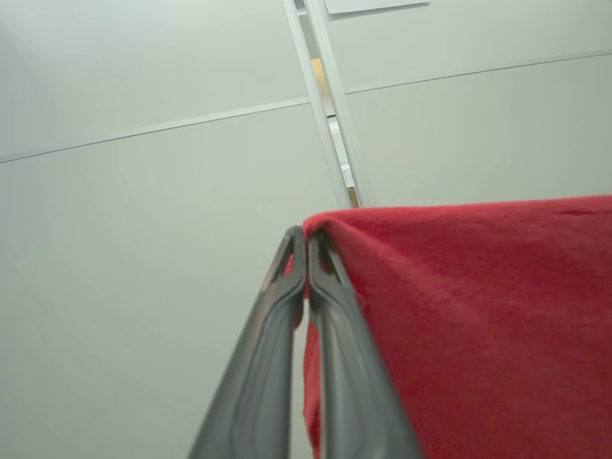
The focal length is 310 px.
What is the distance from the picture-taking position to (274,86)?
647 mm

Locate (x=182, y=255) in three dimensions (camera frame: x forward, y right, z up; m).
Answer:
(0.601, -0.243, -0.051)

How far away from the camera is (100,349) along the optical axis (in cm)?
56.8

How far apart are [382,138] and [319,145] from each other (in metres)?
0.141

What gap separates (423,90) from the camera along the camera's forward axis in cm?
68.5

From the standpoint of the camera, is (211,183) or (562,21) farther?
(562,21)

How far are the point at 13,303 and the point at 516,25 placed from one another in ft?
4.104

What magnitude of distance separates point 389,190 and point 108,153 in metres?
0.582

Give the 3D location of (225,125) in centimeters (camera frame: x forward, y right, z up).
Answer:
(63.0, -16.5, 21.6)

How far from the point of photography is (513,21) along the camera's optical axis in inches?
28.42

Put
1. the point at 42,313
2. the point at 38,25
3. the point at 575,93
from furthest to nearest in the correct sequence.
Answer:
1. the point at 575,93
2. the point at 38,25
3. the point at 42,313

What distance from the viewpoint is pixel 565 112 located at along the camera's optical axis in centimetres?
71.2

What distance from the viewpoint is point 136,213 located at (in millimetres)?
599

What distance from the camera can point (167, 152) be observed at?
61.4 cm

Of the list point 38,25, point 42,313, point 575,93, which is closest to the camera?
point 42,313

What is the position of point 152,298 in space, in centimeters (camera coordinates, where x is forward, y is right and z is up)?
(59.0, -29.5, -13.3)

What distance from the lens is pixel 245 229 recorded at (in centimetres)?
61.7

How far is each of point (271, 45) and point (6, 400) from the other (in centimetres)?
85.3

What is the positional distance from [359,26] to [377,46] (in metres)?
0.063

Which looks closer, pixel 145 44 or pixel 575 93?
pixel 145 44

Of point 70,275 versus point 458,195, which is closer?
point 70,275

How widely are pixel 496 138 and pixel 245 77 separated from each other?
0.568 metres

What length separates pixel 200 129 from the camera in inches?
24.57
